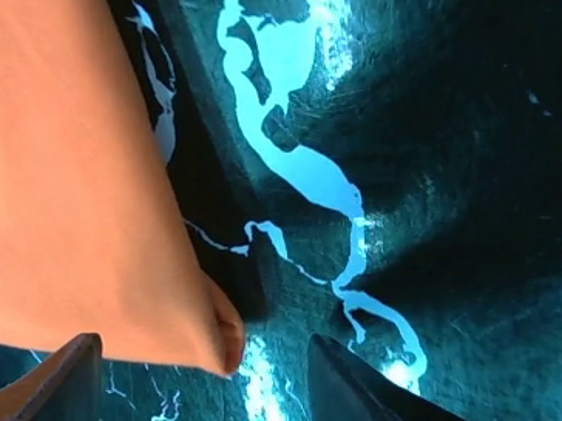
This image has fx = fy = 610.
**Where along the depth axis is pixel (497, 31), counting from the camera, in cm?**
10.8

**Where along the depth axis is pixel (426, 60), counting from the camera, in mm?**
115

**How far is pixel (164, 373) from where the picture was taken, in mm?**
194

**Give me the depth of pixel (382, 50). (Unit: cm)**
11.7

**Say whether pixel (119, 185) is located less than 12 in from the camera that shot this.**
Yes

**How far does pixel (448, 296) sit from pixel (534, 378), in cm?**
2.6

